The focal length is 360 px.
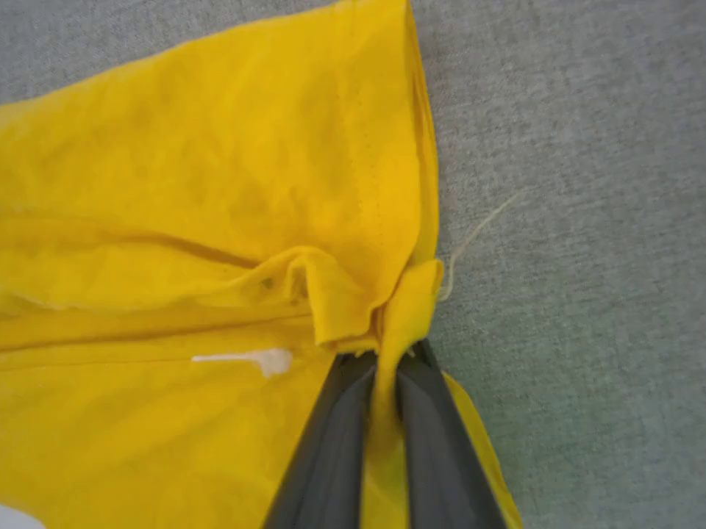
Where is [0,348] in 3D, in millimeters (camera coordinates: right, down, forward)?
(-113, 27, 121)

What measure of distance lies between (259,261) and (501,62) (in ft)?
0.276

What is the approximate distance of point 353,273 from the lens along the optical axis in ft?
0.315

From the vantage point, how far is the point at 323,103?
0.295 ft

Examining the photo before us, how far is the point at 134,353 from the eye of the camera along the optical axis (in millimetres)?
112

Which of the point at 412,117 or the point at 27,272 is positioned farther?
the point at 27,272

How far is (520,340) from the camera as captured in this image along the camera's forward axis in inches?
3.73

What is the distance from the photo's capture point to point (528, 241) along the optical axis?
0.305 feet

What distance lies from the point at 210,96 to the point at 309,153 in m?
0.031

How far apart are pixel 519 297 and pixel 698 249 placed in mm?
48

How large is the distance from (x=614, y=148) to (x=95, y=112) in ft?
0.449

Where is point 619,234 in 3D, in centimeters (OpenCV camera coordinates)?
(6.9, -0.8, 8.9)

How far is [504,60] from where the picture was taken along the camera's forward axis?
93 millimetres

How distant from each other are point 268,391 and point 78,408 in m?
0.062

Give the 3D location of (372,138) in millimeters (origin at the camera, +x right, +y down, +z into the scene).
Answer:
(5, -32, 91)

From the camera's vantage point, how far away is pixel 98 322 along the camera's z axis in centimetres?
11.3

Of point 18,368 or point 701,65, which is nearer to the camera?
point 701,65

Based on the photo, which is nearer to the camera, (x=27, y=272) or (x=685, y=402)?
(x=685, y=402)

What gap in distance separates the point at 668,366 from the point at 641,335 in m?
0.011

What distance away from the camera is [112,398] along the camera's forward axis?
0.114m

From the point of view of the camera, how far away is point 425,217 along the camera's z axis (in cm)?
9.2
